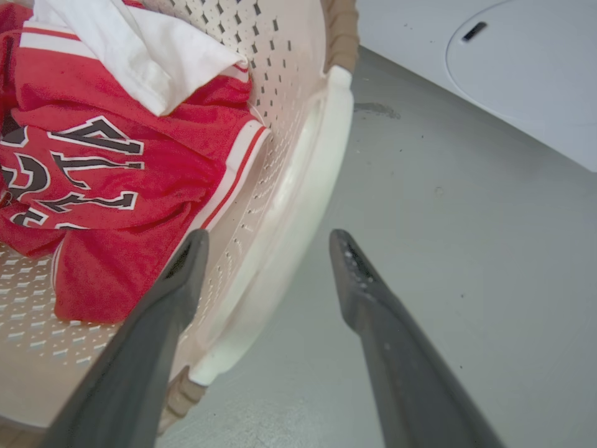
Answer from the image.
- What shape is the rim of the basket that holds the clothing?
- The visible part of the rim is curved.
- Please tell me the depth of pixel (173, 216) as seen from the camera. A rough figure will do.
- around 22 centimetres
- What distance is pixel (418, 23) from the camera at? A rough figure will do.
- around 20 centimetres
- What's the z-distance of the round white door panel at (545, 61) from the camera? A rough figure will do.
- around 19 centimetres
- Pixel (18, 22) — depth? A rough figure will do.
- around 21 centimetres
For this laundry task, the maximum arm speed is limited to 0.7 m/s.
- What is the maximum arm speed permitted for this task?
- The maximum permitted arm speed is 0.7 m/s.
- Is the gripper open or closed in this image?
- The gripper is open.
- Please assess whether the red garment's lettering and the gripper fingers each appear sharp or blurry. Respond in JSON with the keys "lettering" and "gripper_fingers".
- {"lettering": "sharp", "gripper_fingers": "blurry"}
